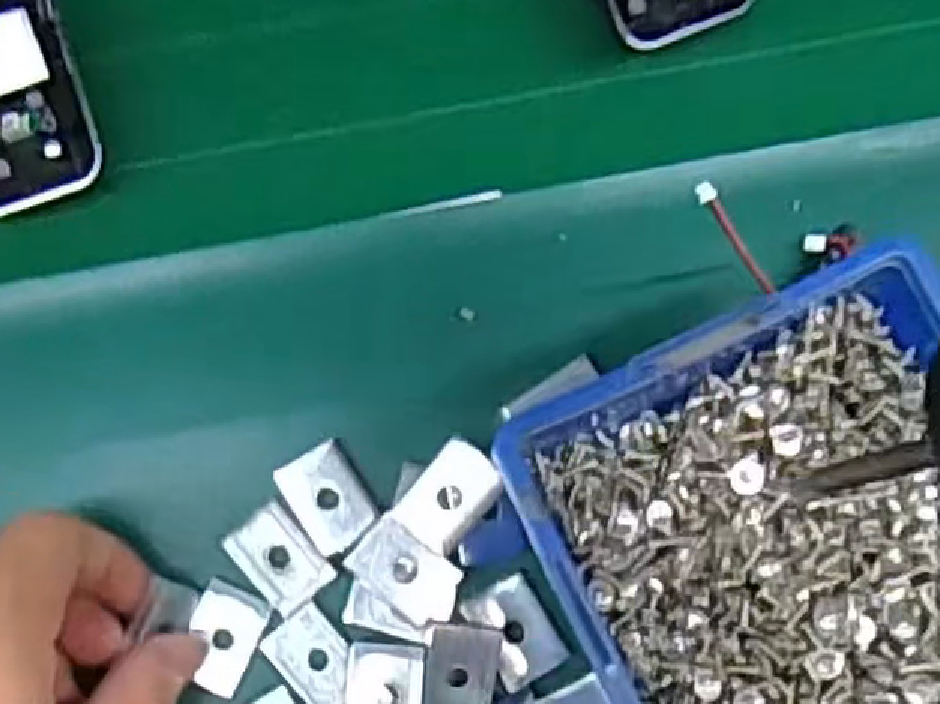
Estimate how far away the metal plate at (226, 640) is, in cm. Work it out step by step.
Edge pixels: (244, 591), (199, 688)
True span ≈ 2.9 cm
Apparent span = √((244 − 199)² + (688 − 591)²) = 107 px
Focal length ≈ 1120 px
Depth = focal length × true span ÷ apparent span = 1120 × 2.9 ÷ 107 = 30.4 cm
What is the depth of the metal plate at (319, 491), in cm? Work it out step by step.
Edge pixels: (301, 455), (354, 545)
True span ≈ 2.9 cm
Apparent span = √((354 − 301)² + (545 − 455)²) = 104 px
Depth = focal length × true span ÷ apparent span = 1120 × 2.9 ÷ 104 = 31.2 cm
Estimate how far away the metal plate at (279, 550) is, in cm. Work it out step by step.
Edge pixels: (246, 520), (311, 598)
True span ≈ 2.8 cm
Apparent span = √((311 − 246)² + (598 − 520)²) = 102 px
Depth = focal length × true span ÷ apparent span = 1120 × 2.8 ÷ 102 = 30.7 cm
